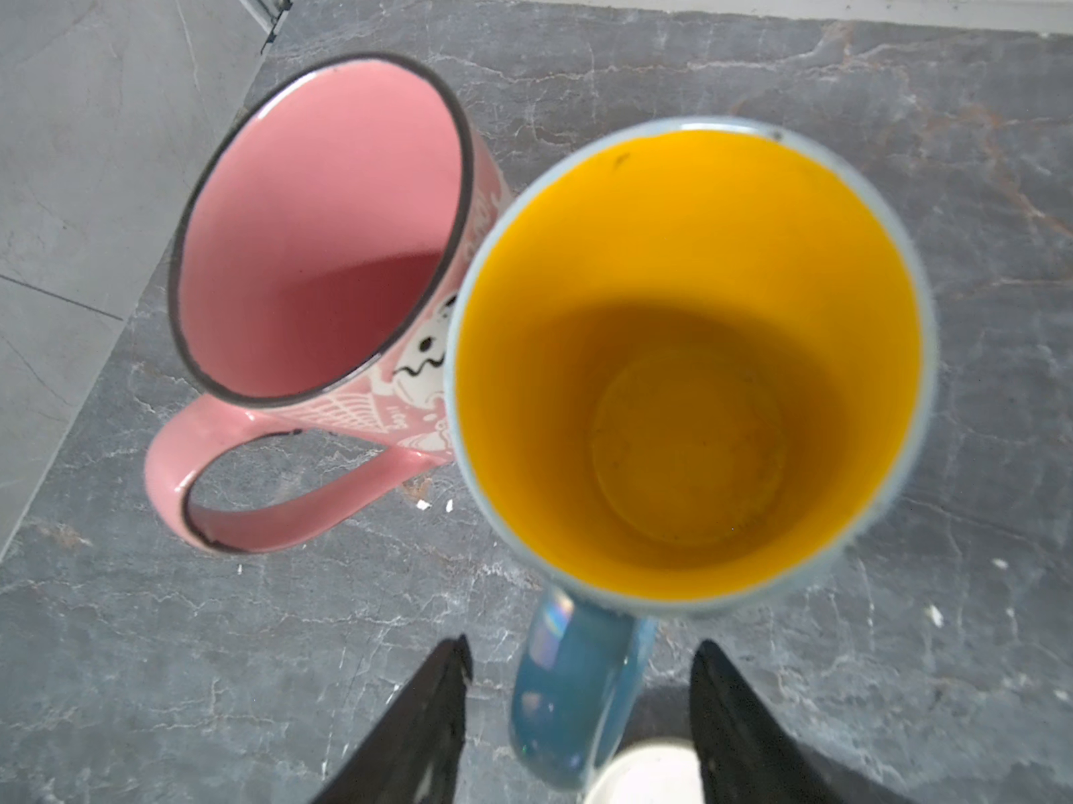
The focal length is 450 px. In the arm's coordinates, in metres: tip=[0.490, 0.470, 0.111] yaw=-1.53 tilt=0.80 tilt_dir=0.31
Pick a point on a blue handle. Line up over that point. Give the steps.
Blue handle: at (575, 695)
Spot straight below the gripper: (572, 660)
Gap right in the picture ≈ 0.004 m
Gap up in the picture ≈ -0.003 m
Picture right, in the arm's axes = (cos(yaw), sin(yaw)) = (cos(-1.53), sin(-1.53)) = (0.041, -0.999)
Picture up, in the arm's axes = (-sin(yaw), cos(yaw)) = (0.999, 0.041)
Move = gap right × picture right + gap up × picture up = 0.004 × (0.041, -0.999) + (-0.003) × (0.999, 0.041) = (-0.003, -0.004) m
Target = tip + move = (0.490, 0.470) + (-0.003, -0.004) = (0.487, 0.466) m
Length of the move = √((-0.003)² + (-0.004)²) = 0.005 m
Lined up already (within 0.02 m)? 0.005 < 0.02, so yes
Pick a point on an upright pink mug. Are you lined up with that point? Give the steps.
Upright pink mug: at (318, 229)
Spot straight below the gripper: (572, 660)
Gap right in the picture ≈ -0.082 m
Gap up in the picture ≈ 0.110 m
Picture right, in the arm's axes = (cos(yaw), sin(yaw)) = (cos(-1.53), sin(-1.53)) = (0.041, -0.999)
Picture up, in the arm's axes = (-sin(yaw), cos(yaw)) = (0.999, 0.041)
Move = gap right × picture right + gap up × picture up = -0.082 × (0.041, -0.999) + 0.110 × (0.999, 0.041) = (0.107, 0.086) m
Target = tip + move = (0.490, 0.470) + (0.107, 0.086) = (0.597, 0.556) m
Length of the move = √(0.107² + 0.086²) = 0.137 m
Lined up (within 0.02 m)? 0.137 ≥ 0.02, so no
